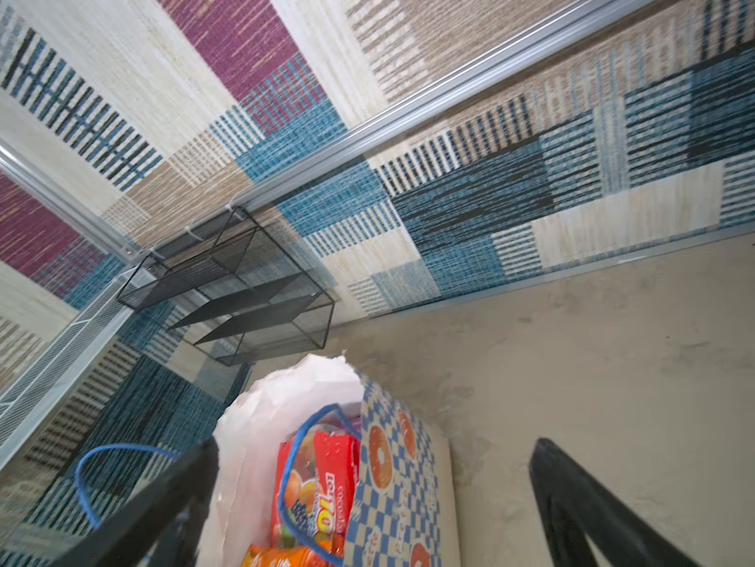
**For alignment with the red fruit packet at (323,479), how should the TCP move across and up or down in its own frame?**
Left 4.9 centimetres, down 23.4 centimetres.

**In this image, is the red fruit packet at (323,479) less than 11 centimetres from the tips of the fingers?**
No.

